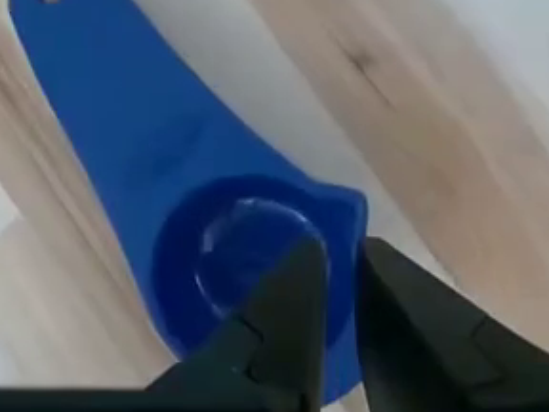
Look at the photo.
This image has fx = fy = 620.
(1) Which is closest to the camera between the surface at x=18, y=184 and the surface at x=185, y=206? Tell me briefly.
Solution: The nearer one is the surface at x=185, y=206.
(2) How long would a straight line from the surface at x=344, y=178 to the measuring cup near x=164, y=180 be? Tell me briefly.
Solution: ~45 millimeters
(3) How much distance separates the camera from the surface at x=260, y=256? Tell me briefly.
Solution: Estimated at 156 millimeters.
